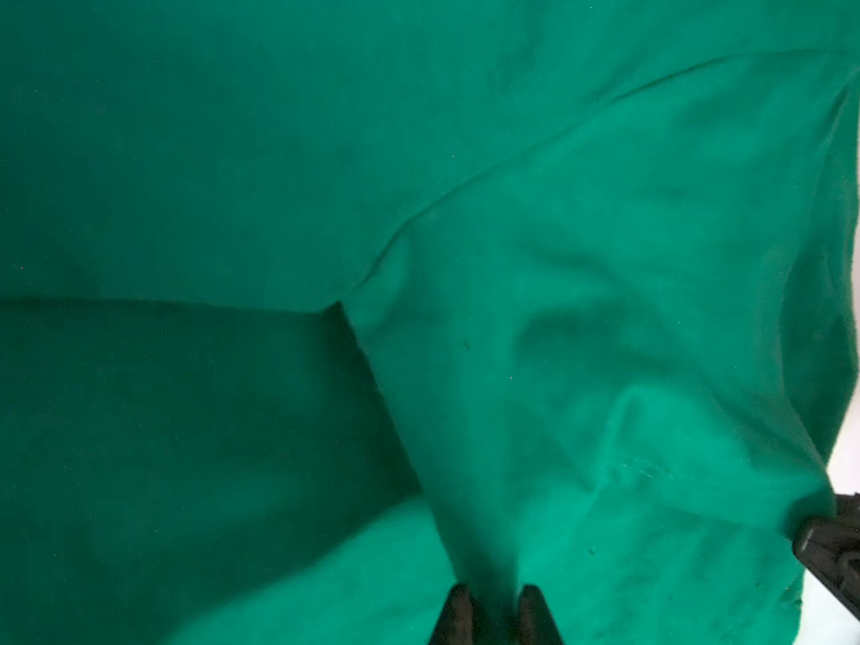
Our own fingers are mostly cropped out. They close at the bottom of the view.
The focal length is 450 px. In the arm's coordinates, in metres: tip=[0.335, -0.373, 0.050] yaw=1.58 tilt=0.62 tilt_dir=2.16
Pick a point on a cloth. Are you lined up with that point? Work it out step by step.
Cloth: at (351, 292)
Where the gripper would land if lowered vertically: (428, 547)
Gap right in the picture ≈ -0.018 m
Gap up in the picture ≈ 0.063 m
Picture right, in the arm's axes = (cos(yaw), sin(yaw)) = (cos(1.58), sin(1.58)) = (-0.009, 1.000)
Picture up, in the arm's axes = (-sin(yaw), cos(yaw)) = (-1.000, -0.009)
Move = gap right × picture right + gap up × picture up = -0.018 × (-0.009, 1.000) + 0.063 × (-1.000, -0.009) = (-0.063, -0.019) m
Goal = tip + move = (0.335, -0.373) + (-0.063, -0.019) = (0.272, -0.392) m
Distance to move = √((-0.063)² + (-0.019)²) = 0.066 m
Lined up (within 0.02 m)? 0.066 ≥ 0.02, so no
